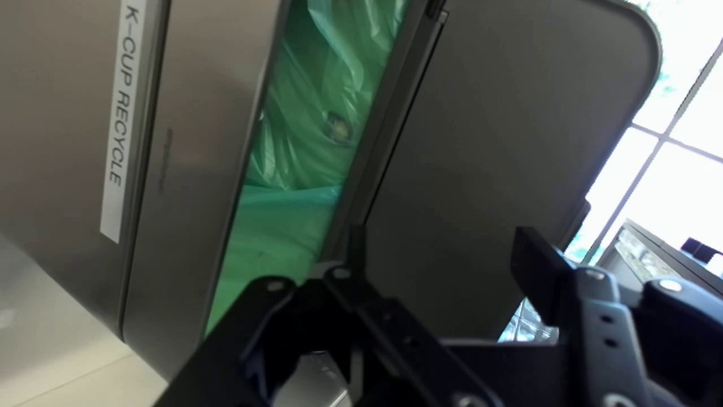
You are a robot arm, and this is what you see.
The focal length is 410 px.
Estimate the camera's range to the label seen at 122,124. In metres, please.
0.156 m, roughly.

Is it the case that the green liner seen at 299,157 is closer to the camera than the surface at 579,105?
no

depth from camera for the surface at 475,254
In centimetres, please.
About 24.8 cm.

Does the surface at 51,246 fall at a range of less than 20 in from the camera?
yes

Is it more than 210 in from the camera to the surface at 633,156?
no

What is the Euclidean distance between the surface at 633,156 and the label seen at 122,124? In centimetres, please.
I get 379.0 cm.

